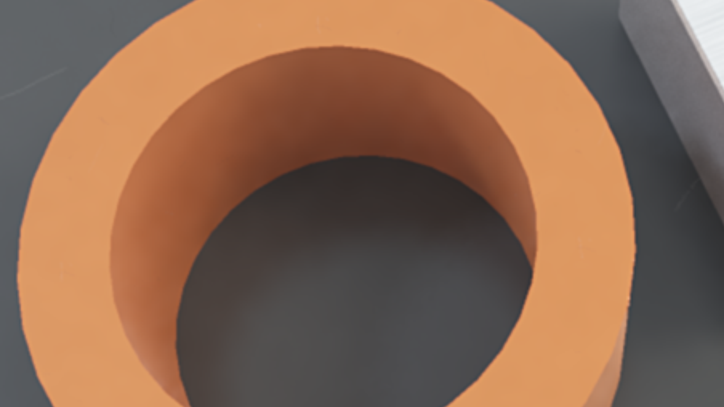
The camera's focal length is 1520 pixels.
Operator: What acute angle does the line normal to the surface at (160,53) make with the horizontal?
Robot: 90 deg
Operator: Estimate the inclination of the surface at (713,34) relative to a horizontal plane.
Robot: 0 deg
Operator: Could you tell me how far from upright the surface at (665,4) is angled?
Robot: 1 deg
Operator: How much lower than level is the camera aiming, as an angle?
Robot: 66 deg
